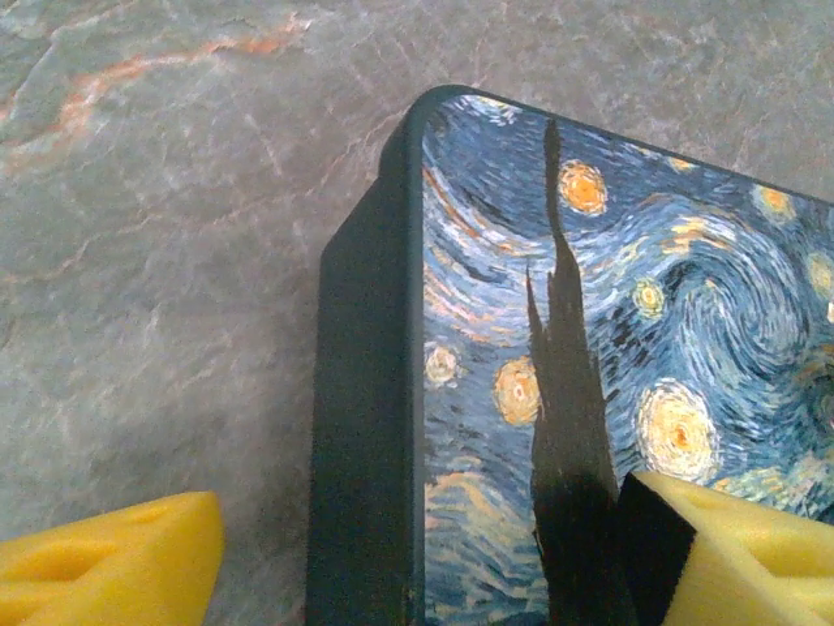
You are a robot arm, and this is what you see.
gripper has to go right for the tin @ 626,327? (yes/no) yes
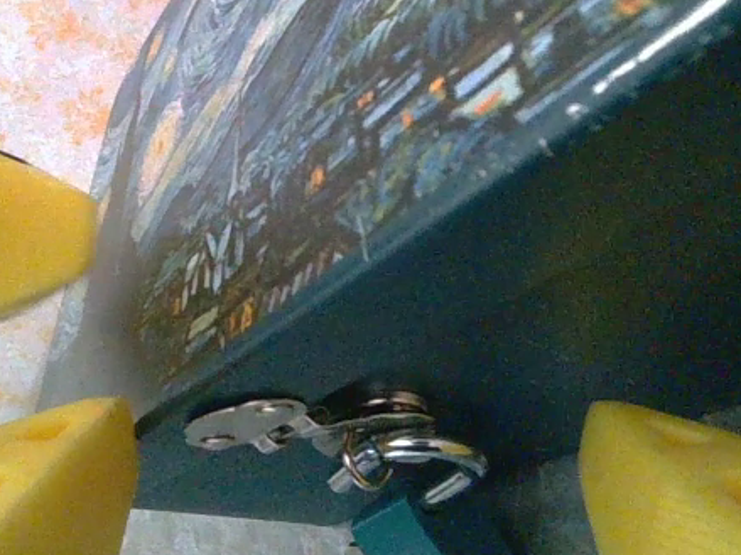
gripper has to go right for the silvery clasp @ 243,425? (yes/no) no
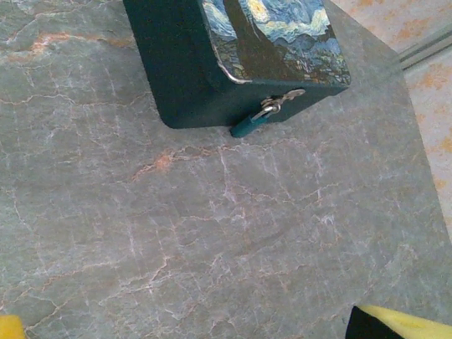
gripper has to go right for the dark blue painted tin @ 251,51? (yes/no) yes
